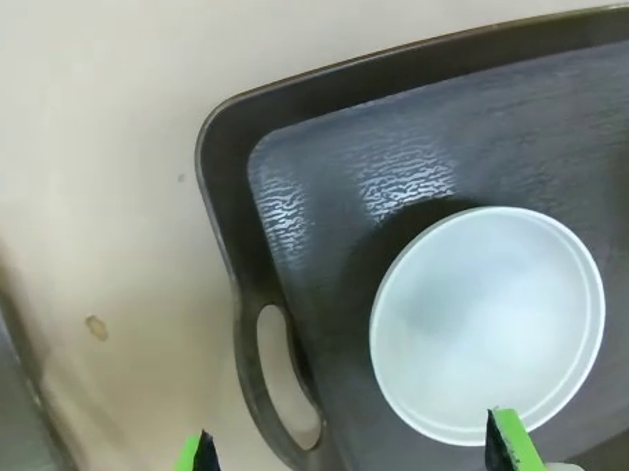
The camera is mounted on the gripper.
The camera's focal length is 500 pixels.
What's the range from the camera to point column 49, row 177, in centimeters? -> That's 25.2 cm.
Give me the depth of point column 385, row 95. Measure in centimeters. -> Its depth is about 24.7 cm.
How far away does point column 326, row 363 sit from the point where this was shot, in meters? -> About 0.268 m from the camera.
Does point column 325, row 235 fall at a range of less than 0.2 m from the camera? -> nope
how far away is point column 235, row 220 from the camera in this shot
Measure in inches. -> Maybe 9.5 in.
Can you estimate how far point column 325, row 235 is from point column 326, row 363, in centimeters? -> I get 7.1 cm.
